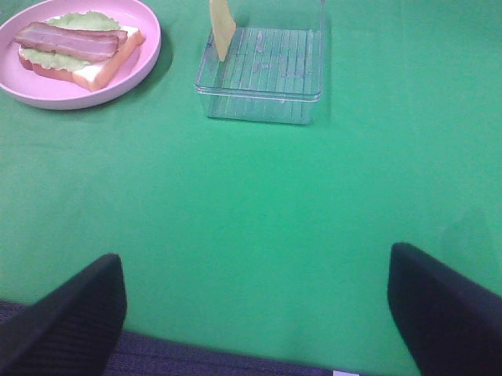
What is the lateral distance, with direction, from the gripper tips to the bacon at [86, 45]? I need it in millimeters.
left by 190 millimeters

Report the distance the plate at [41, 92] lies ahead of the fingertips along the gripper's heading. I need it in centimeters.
37.4 centimeters

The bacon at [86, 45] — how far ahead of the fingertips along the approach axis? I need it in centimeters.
40.4 centimeters

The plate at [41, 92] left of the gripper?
yes

